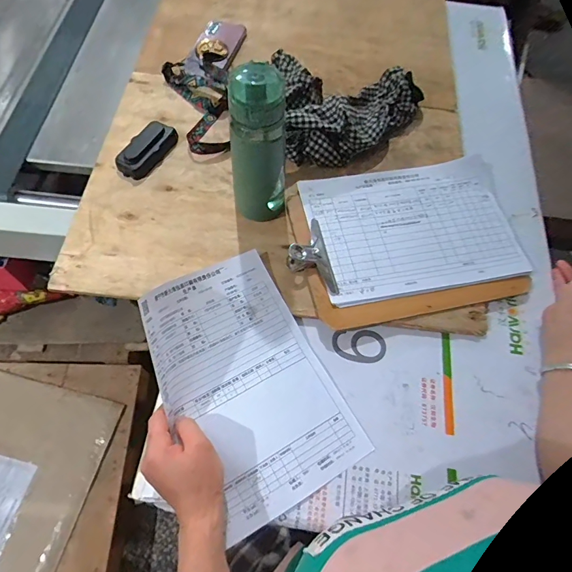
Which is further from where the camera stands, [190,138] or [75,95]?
[75,95]

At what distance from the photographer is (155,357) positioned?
1.349 ft

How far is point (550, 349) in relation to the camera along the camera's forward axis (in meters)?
0.487

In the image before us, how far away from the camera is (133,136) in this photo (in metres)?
0.615

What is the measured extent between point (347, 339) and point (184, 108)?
47.8 centimetres

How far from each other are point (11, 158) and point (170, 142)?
0.272 m

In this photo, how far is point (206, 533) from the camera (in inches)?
14.30

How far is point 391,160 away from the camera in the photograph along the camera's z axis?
0.640 metres

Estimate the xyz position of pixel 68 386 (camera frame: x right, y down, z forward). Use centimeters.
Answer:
(-67.4, 31.2, 119.8)

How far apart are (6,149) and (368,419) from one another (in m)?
0.720

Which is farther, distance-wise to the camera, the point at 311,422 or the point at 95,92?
the point at 95,92

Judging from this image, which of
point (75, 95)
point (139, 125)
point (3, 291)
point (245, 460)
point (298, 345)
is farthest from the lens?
point (3, 291)

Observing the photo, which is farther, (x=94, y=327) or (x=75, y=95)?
(x=94, y=327)

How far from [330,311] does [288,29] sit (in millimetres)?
600

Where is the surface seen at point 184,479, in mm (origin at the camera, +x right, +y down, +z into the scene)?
(-98, 187, 375)

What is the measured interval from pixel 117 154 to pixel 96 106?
181mm

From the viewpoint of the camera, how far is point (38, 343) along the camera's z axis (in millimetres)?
1200

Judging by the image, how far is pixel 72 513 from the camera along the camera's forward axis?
1.076m

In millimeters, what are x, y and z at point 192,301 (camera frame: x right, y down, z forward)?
(-115, 19, 475)

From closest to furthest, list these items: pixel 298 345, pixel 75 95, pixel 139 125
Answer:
pixel 298 345
pixel 139 125
pixel 75 95

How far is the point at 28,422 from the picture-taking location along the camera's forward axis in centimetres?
115.8

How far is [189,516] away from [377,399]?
0.803ft

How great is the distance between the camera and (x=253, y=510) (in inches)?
16.53
